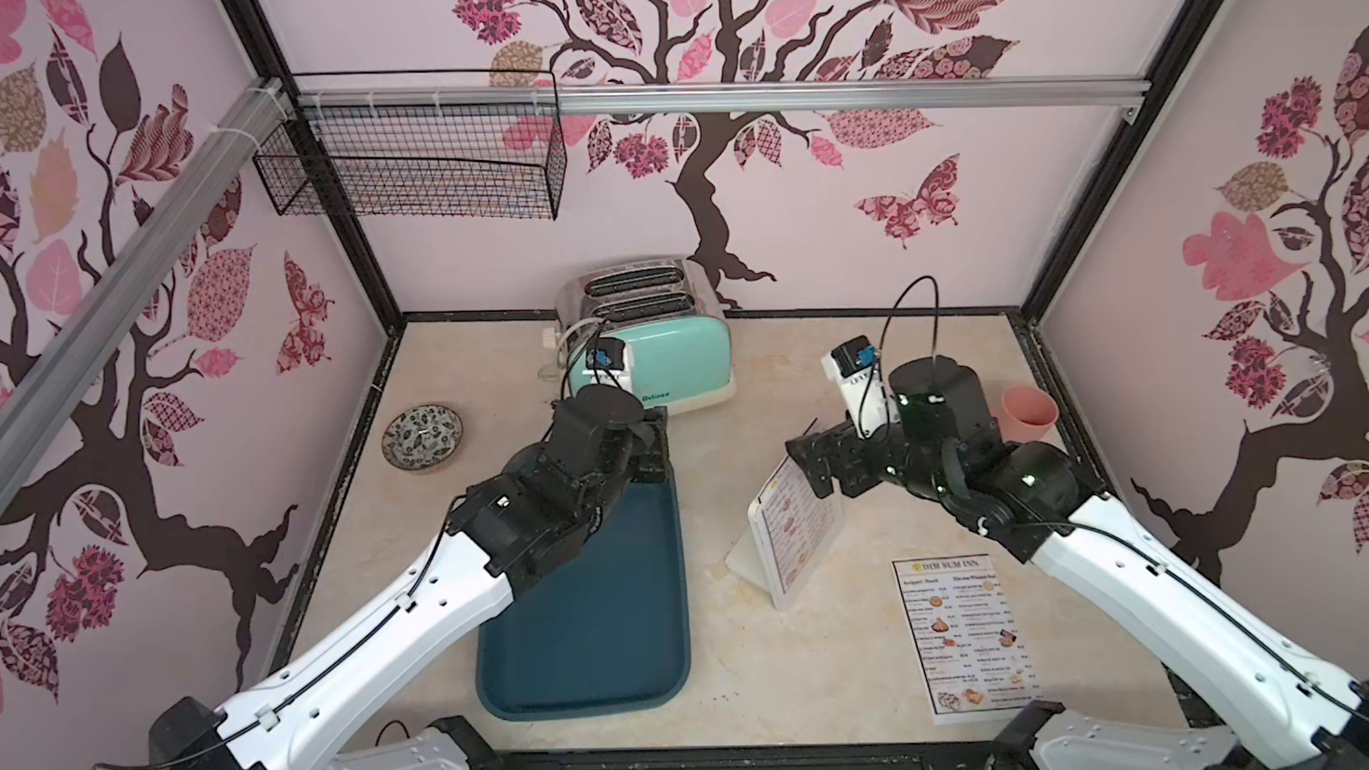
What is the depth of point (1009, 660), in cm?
84.8
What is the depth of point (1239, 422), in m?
0.82
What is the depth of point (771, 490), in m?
0.77
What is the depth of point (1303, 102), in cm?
74.0
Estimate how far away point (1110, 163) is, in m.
1.02
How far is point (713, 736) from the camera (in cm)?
80.3
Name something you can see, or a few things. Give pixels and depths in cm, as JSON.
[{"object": "old menu sheet", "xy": [974, 667], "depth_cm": 84.6}, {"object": "aluminium rail left diagonal", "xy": [116, 290], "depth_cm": 64.3}, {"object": "black wire basket", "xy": [383, 139], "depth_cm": 95.6}, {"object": "aluminium rail back horizontal", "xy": [529, 101], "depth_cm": 92.4}]
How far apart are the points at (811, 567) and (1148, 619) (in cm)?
50.8
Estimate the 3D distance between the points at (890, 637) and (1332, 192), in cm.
69.2
